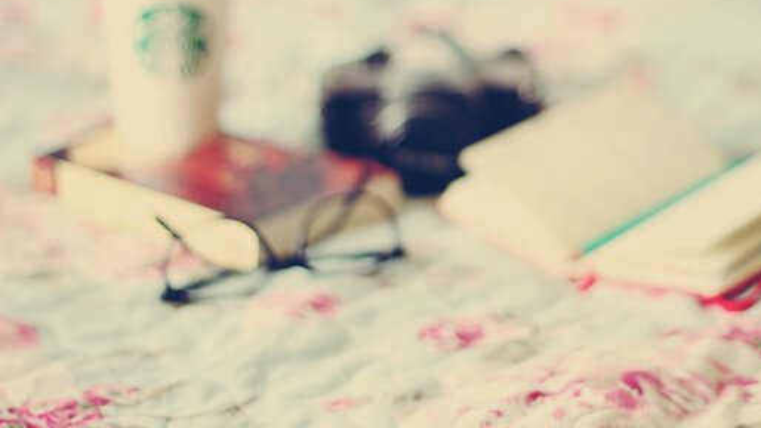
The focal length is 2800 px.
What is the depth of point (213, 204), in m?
1.647
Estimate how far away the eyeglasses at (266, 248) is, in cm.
159.2
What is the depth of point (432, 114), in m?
1.719
